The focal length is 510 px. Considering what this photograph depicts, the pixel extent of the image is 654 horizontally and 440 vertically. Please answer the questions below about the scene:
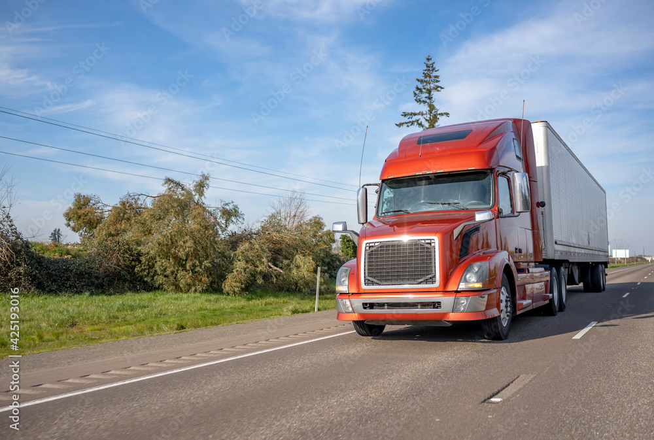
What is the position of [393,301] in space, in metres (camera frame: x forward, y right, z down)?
(8.01, 1.04, 1.27)

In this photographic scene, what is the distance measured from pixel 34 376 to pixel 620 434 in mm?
6783

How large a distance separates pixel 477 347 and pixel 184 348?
5.04m

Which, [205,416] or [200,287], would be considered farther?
[200,287]

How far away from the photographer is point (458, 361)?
688 centimetres

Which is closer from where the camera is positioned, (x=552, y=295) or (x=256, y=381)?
(x=256, y=381)

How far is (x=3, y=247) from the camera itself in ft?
58.1

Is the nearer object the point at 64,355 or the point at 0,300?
the point at 64,355

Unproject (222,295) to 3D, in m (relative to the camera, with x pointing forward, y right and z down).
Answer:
(21.77, -4.45, 3.21)

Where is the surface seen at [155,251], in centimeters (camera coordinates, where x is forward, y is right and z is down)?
(2141, -721, 132)

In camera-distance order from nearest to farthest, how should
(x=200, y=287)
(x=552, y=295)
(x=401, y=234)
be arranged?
(x=401, y=234) < (x=552, y=295) < (x=200, y=287)

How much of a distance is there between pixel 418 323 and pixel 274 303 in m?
13.8

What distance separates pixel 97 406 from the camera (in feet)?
16.7

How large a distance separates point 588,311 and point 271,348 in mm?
9128

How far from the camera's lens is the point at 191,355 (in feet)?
26.8

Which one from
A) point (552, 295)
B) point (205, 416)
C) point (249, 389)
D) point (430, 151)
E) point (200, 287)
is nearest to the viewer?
point (205, 416)

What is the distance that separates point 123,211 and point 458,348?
1982 centimetres

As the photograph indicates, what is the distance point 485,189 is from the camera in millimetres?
9094

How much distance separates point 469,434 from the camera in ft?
13.2

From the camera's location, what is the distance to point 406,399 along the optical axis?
503cm

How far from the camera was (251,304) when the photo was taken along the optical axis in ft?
66.6

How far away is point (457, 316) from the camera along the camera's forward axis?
301 inches

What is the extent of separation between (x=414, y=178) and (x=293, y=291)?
52.3 ft
